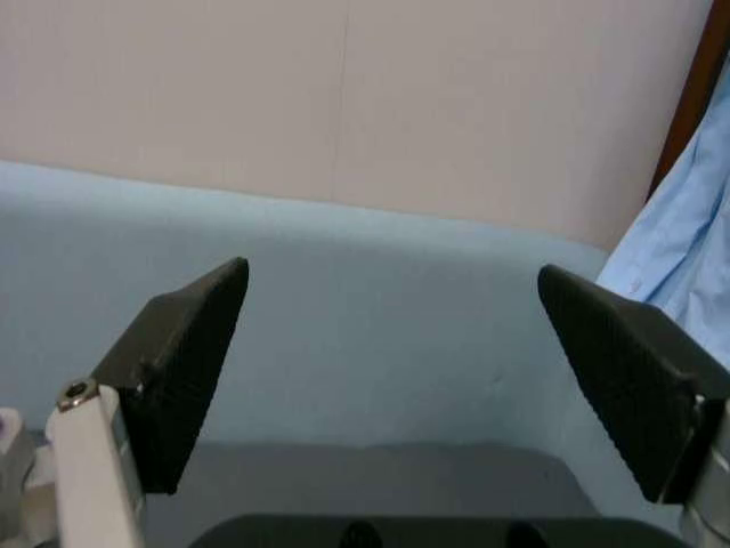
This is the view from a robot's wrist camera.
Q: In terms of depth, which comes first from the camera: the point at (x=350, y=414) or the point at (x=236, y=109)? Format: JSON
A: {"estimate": "point at (x=236, y=109)"}
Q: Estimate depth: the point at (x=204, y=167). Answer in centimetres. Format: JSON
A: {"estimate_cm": 68.9}
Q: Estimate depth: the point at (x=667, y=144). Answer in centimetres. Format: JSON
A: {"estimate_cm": 82.2}
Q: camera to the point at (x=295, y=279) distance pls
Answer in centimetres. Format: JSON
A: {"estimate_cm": 73.9}
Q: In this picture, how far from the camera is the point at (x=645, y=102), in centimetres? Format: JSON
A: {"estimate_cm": 78.2}
